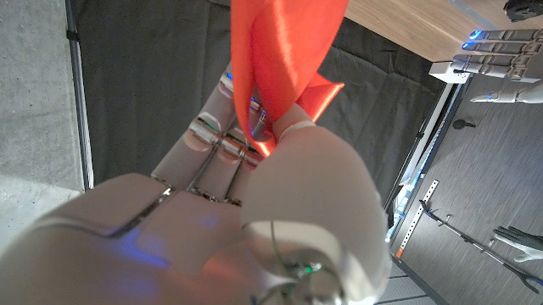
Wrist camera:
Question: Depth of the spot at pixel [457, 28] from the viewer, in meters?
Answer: I'd estimate 0.544 meters.

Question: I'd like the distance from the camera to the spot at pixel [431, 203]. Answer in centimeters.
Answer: Approximately 185.9 centimeters.

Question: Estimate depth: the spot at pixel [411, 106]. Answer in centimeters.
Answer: It's roughly 95.2 centimeters from the lens.

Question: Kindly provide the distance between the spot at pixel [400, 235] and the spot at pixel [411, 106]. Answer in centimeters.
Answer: I get 171.4 centimeters.

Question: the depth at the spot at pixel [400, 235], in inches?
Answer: 82.3 inches, roughly.

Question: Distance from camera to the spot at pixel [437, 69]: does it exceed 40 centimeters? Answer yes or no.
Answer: Yes

